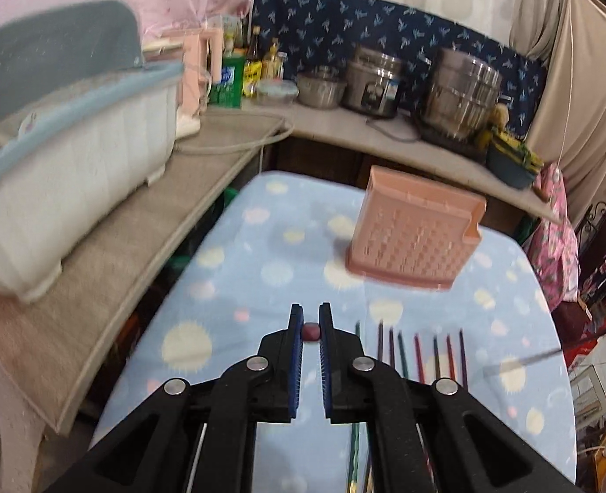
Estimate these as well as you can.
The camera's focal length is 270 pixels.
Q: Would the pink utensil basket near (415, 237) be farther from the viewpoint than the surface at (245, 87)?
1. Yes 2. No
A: 2
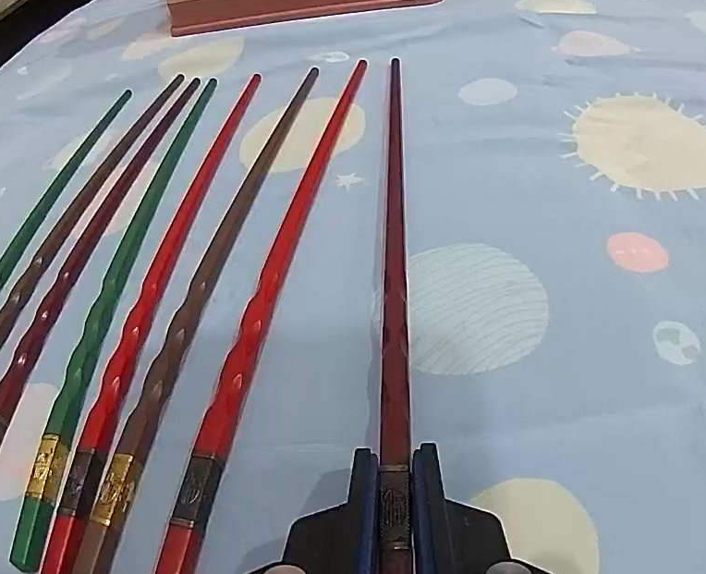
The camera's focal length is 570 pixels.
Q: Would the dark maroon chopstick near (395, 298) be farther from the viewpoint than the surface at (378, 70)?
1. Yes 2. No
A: 2
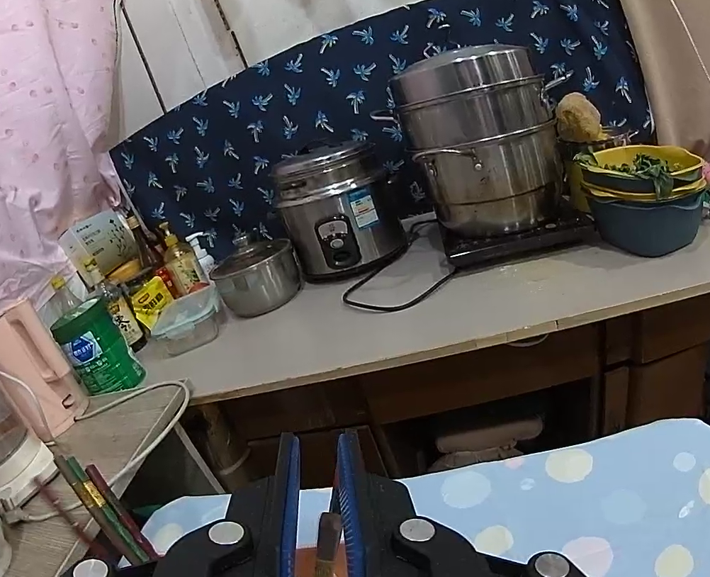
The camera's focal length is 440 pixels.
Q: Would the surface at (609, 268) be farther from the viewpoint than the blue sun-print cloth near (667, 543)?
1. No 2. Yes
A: 2
